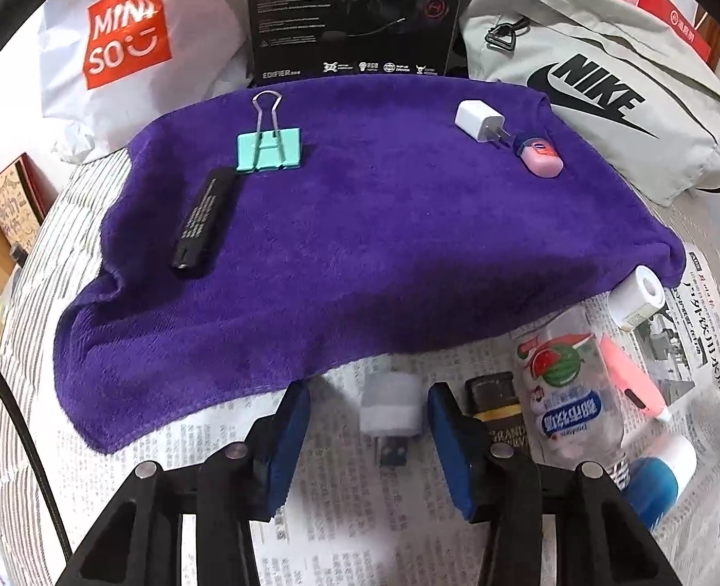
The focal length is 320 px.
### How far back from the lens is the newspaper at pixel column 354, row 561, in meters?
I'd say 0.087 m.

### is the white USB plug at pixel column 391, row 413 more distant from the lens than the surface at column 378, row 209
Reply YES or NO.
NO.

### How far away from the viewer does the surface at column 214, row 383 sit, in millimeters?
Roughly 108 mm.

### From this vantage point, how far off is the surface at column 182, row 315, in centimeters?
13.2 cm.

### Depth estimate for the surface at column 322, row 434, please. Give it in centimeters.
It's 11.5 cm away.

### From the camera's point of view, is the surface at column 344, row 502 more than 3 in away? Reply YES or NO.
YES.

